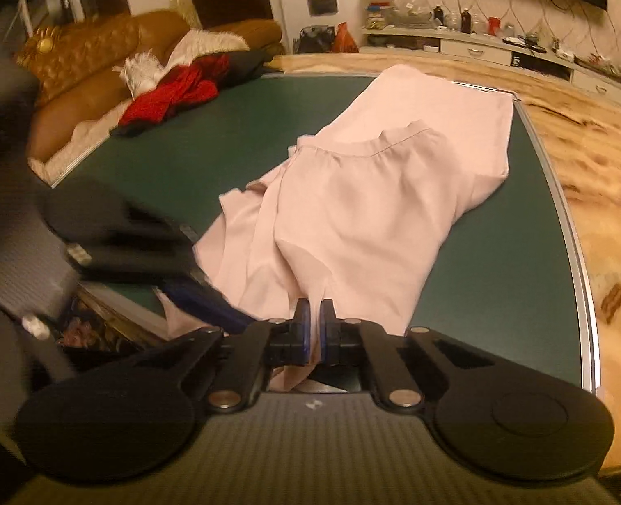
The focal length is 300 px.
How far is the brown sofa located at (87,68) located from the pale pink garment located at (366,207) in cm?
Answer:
178
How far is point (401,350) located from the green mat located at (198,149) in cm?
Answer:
40
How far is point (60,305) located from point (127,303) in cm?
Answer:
16
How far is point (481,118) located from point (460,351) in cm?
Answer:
40
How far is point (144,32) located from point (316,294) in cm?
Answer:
204
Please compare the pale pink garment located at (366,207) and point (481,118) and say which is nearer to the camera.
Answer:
pale pink garment located at (366,207)
